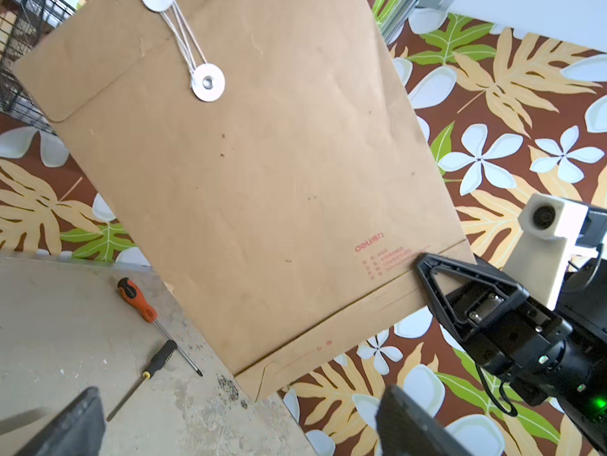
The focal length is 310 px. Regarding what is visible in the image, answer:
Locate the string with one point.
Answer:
(187, 40)

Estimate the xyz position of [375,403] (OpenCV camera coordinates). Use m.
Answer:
(0.154, 0.373, 0.747)

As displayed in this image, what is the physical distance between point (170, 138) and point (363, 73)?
15.1cm

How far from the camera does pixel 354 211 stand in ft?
0.883

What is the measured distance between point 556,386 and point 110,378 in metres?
0.557

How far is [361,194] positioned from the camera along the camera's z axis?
0.267 m

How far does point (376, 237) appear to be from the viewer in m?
0.279

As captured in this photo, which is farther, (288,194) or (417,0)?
(417,0)

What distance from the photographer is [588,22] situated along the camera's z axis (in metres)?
0.726

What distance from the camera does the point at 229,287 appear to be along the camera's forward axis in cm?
25.7

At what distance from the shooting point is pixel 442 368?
70.7 cm

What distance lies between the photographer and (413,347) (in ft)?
2.414

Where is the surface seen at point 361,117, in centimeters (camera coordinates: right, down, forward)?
(4.2, -8.0, 25.2)

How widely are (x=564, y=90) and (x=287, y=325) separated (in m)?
0.745

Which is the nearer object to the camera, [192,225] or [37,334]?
[192,225]

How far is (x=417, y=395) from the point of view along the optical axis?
2.348ft

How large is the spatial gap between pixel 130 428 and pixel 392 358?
1.823ft

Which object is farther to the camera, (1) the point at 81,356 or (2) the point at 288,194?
(1) the point at 81,356
